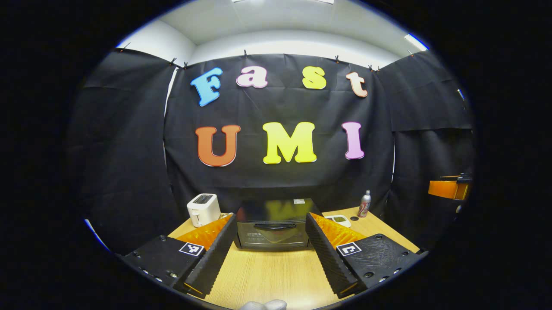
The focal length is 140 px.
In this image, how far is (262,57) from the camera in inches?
31.96

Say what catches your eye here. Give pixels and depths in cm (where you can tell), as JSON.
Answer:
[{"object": "black electric oven", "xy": [274, 223], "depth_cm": 38.4}, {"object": "wooden table", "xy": [267, 275]}, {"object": "white toaster", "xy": [203, 209], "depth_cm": 52.3}]

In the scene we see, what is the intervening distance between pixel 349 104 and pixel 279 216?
95.5 cm

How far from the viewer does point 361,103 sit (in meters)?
0.811

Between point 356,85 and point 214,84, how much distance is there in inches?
42.92

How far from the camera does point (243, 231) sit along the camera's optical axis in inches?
15.52

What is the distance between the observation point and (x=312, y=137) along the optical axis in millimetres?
843

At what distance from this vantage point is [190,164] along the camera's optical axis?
77.4 centimetres

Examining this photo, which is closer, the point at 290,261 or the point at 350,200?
the point at 290,261

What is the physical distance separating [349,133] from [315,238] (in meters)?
0.911

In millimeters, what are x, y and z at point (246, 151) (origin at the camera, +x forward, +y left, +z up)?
(813, 169, 46)

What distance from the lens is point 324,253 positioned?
76 mm

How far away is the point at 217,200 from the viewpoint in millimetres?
686

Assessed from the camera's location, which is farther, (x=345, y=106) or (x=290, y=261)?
(x=345, y=106)

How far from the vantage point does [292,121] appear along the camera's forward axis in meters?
0.838

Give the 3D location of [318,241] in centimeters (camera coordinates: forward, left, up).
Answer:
(9.4, -3.8, -8.2)

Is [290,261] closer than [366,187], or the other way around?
[290,261]

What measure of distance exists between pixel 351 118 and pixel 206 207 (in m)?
1.086
